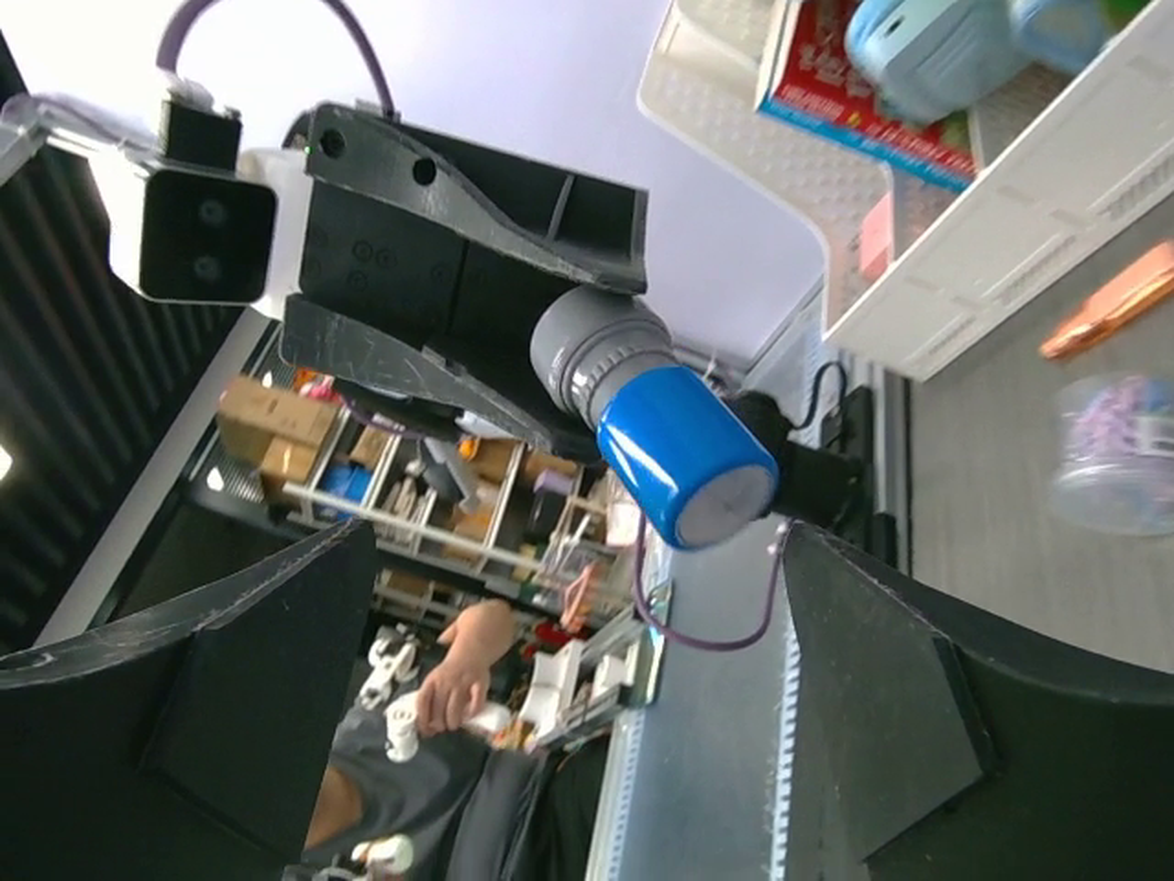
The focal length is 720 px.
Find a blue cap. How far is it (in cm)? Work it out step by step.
Location: (657, 426)
Endpoints: (626, 382), (741, 527)
Size in the image = √((741 - 626)² + (527 - 382)²) = 185 px
True size ≈ 3.7 cm
Distance from the camera = focal length × true size / size in the image = 720 × 3.7 / 185 = 14.4 cm
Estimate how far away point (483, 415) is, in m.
0.187
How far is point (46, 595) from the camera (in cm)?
286.1
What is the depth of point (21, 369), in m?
2.473
